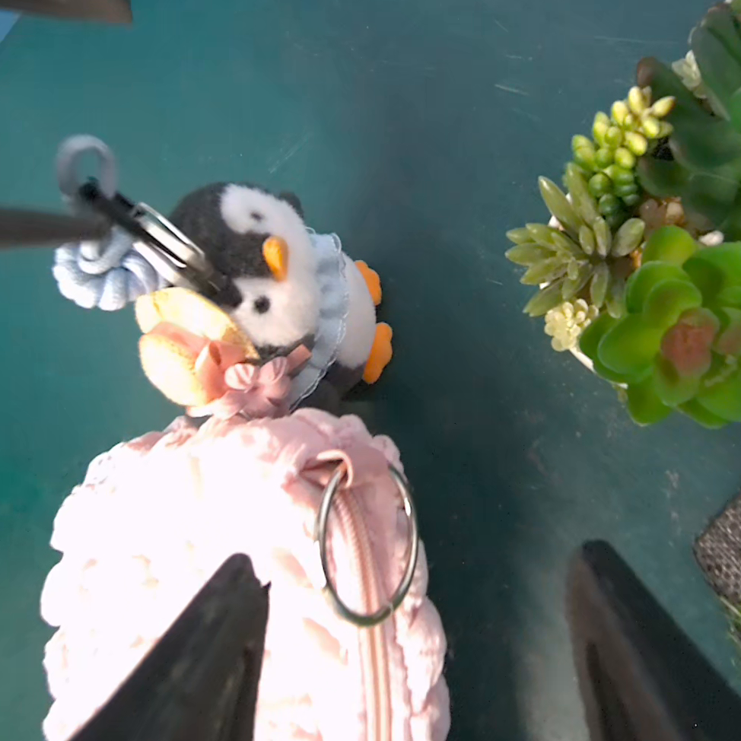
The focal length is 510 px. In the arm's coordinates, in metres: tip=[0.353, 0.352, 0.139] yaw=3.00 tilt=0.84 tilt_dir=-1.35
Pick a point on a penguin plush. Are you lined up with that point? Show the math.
Penguin plush: at (278, 276)
Where the gripper would land if lowered vertically: (513, 529)
Offset right in the image ≈ -0.056 m
Offset up in the image ≈ 0.076 m
Image right, in the arm's axes = (cos(yaw), sin(yaw)) = (cos(3.00), sin(3.00)) = (-0.990, 0.141)
Image up, in the arm's axes = (-sin(yaw), cos(yaw)) = (-0.141, -0.990)
Move = offset right × image right + offset up × image up = -0.056 × (-0.990, 0.141) + 0.076 × (-0.141, -0.990) = (0.045, -0.083) m
Target = tip + move = (0.353, 0.352) + (0.045, -0.083) = (0.398, 0.269) m
Distance to move = √(0.045² + (-0.083)²) = 0.094 m
Lined up (within 0.02 m)? 0.094 ≥ 0.02, so no
